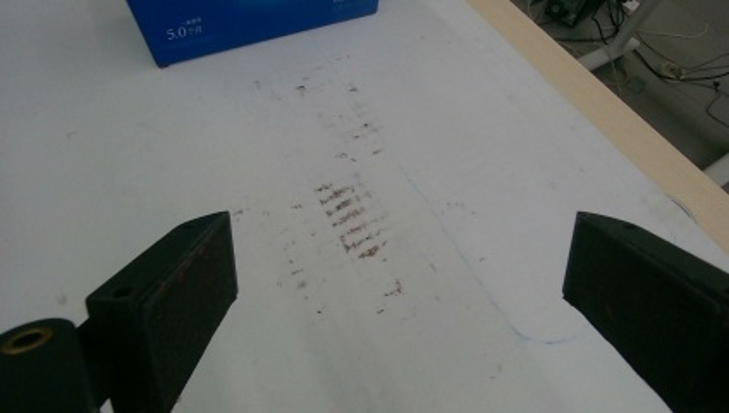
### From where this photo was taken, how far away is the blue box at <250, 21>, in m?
0.366

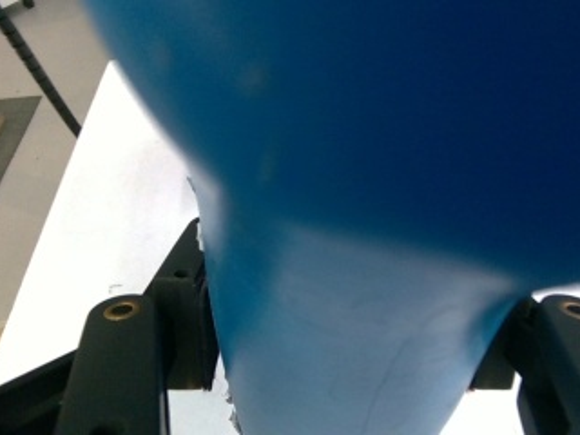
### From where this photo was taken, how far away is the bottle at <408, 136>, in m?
0.039

